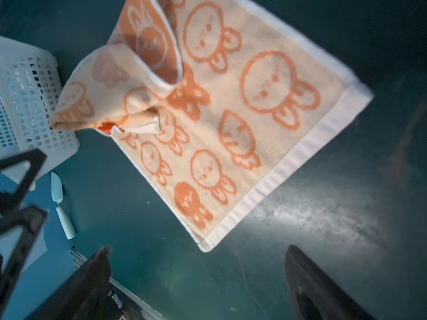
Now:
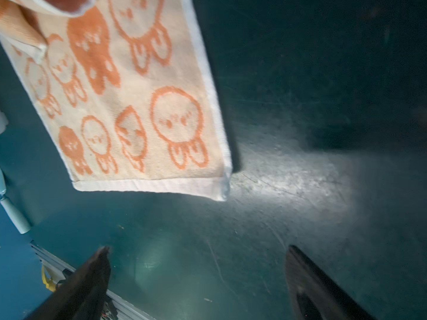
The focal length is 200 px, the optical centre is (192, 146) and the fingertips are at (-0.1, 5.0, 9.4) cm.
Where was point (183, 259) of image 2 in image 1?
[214, 269]
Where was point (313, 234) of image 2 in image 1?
[319, 251]
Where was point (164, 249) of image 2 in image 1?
[197, 260]
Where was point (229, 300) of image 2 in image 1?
[252, 309]
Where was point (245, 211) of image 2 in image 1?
[268, 229]
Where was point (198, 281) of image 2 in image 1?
[226, 291]
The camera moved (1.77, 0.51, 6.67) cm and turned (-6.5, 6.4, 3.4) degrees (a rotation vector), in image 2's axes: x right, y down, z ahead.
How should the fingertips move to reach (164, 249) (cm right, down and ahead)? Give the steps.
In image 1: (197, 260)
Lens distortion: small
With the camera's turn undone = (197, 260) rotated by (6.5, -6.4, -3.4) degrees = (181, 232)
Shift in x = 181 - 164 = 17 px
Pixels from centre = 181 - 192 = -11 px
Depth = (focal length × move right - pixels from centre × move ahead) / shift = (200 × 1.77 - (-11) × 6.67) / 17 = (354 - (-73.37)) / 17 = 427.37 / 17 = 25.1 cm
Right of the camera ≈ -3.5 cm
Down from the camera ≈ 12.2 cm
Offset = (right, down, depth) - fingertips = (-3.5, 12.2, 25.1) - (-0.1, 5.0, 9.4) = (-3.4, 7.2, 15.7) cm
Is that point where the fingertips would close? no
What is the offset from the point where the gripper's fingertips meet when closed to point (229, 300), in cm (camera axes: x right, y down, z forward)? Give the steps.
In image 1: (252, 309)
Lens distortion: small
With the camera's turn undone = (252, 309) rotated by (6.5, -6.4, -3.4) degrees = (233, 268)
Shift in y = 268 - 300 = -32 px
Pixels from centre = 268 - 146 = 122 px
Depth = (focal length × move down - pixels from centre × move ahead) / shift = (200 × 0.51 - 122 × 6.67) / (-32) = (102 - 813.74) / (-32) = -711.74 / (-32) = 22.2 cm
Right of the camera ≈ 4.2 cm
Down from the camera ≈ 16.1 cm
Offset = (right, down, depth) - fingertips = (4.2, 16.1, 22.2) - (-0.1, 5.0, 9.4) = (4.3, 11.1, 12.8) cm
Is that point where the fingertips would close? no
